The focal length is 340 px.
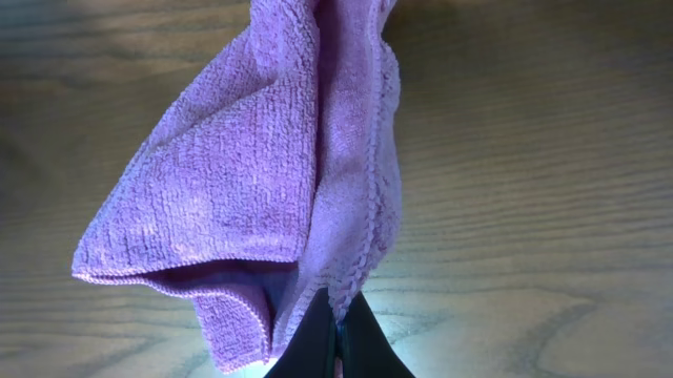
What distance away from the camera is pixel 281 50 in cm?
16.4

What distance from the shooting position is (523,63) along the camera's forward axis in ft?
0.63

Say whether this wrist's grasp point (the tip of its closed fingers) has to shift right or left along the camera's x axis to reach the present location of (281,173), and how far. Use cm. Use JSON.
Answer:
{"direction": "left", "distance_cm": 2.5}

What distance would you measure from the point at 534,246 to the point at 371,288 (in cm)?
9.9

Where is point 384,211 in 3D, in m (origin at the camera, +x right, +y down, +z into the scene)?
(0.014, 0.007, 0.095)

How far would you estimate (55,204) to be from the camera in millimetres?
241

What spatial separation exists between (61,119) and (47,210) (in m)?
0.07

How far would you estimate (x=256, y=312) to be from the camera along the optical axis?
0.601 feet

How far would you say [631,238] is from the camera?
7.48 inches

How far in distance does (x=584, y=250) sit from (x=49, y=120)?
0.36 metres

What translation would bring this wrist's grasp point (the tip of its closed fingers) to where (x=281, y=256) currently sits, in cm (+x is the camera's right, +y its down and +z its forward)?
(-2.8, 0.2, 8.8)

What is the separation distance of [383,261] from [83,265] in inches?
6.40

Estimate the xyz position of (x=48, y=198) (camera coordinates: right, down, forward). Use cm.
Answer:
(-20.4, 0.8, 24.2)

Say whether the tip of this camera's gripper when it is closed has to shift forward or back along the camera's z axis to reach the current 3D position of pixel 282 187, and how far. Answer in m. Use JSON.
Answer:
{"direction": "forward", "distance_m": 0.075}

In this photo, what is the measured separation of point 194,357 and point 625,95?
31.0cm

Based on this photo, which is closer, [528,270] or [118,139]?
[528,270]

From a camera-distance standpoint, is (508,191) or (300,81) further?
(508,191)

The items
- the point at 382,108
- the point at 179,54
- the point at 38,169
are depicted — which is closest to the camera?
the point at 382,108

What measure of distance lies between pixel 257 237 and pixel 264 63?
0.295 feet

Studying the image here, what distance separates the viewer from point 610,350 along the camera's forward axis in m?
0.20

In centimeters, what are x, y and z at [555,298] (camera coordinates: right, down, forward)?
(13.0, 6.5, 19.8)

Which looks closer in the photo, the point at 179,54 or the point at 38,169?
the point at 179,54

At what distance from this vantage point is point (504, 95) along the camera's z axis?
0.639 ft

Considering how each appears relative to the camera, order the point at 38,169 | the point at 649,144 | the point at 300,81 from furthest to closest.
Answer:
the point at 38,169 > the point at 649,144 > the point at 300,81

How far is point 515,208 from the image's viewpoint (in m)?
0.20

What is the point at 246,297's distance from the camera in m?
0.18

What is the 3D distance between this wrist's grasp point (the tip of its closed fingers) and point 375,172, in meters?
0.04
